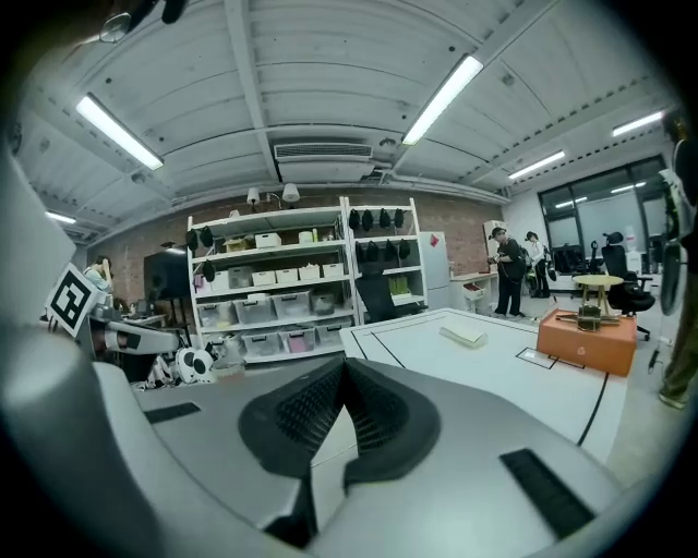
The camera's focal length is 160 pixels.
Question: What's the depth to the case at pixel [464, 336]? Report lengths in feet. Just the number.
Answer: 1.4

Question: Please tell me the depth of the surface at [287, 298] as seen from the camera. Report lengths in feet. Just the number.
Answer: 5.9

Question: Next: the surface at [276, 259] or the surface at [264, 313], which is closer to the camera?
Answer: surface at [264, 313]

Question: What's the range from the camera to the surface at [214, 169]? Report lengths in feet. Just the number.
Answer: 6.1

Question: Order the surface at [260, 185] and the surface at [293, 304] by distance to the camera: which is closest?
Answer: surface at [293, 304]

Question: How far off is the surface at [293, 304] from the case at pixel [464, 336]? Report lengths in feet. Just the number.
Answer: 5.6

